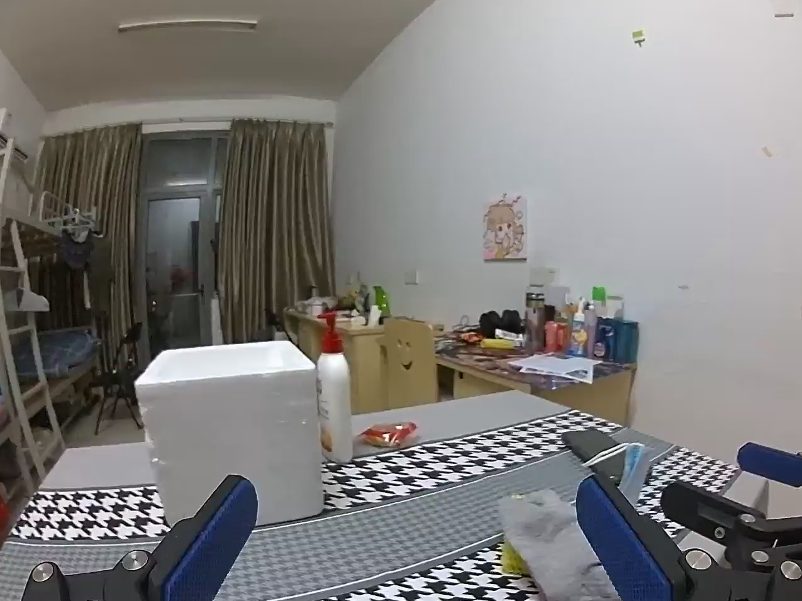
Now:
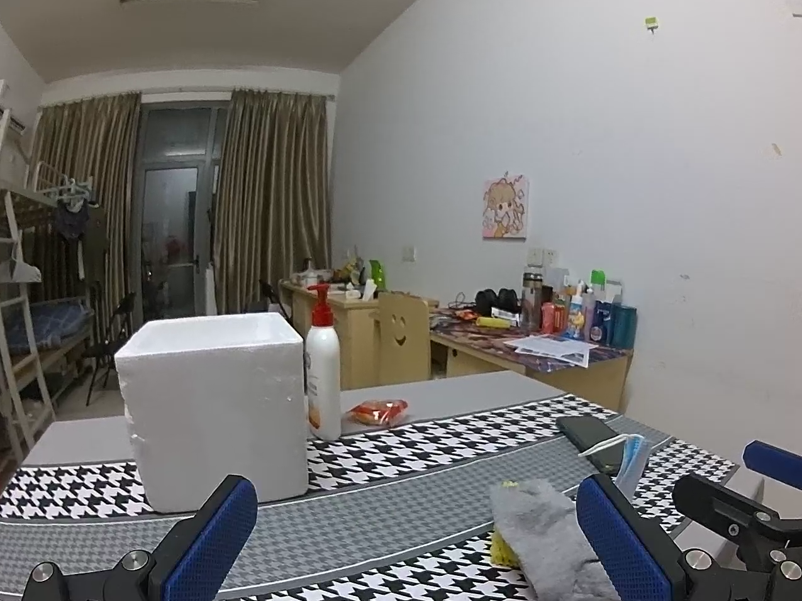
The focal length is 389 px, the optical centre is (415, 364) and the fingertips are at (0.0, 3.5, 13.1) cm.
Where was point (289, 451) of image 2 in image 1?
[305, 473]
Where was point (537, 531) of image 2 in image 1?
[544, 539]
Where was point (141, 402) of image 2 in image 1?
[161, 427]
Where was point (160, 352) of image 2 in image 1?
[179, 380]
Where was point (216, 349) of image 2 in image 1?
[233, 376]
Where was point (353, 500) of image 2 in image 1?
[367, 517]
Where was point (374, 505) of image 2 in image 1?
[388, 521]
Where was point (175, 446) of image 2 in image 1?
[195, 468]
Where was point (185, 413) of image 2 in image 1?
[204, 437]
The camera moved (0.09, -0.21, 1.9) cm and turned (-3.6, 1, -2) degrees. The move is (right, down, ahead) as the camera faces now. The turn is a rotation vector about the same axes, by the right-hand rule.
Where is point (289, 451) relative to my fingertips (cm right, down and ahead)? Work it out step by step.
In image 1: (305, 473)
Lens distortion: small
With the camera's turn undone = (305, 473) rotated by (3.6, -1, 2) degrees = (296, 444)
Parallax in x = 296 - 289 = 7 px, too small to triangulate
Estimated depth ≈ 34.6 cm
Right of the camera ≈ -11.9 cm
Down from the camera ≈ 8.2 cm
Offset = (right, down, depth) - fingertips = (-11.9, 8.2, 34.6) - (0.0, 3.5, 13.1) = (-11.9, 4.7, 21.5) cm
Between the fingers? no
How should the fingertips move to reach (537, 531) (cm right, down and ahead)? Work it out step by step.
In image 1: (544, 539)
Lens distortion: too large to triangulate
Estimated depth ≈ 26.9 cm
Right of the camera ≈ 9.3 cm
Down from the camera ≈ 12.9 cm
Offset = (right, down, depth) - fingertips = (9.3, 12.9, 26.9) - (0.0, 3.5, 13.1) = (9.3, 9.4, 13.8) cm
Between the fingers? no
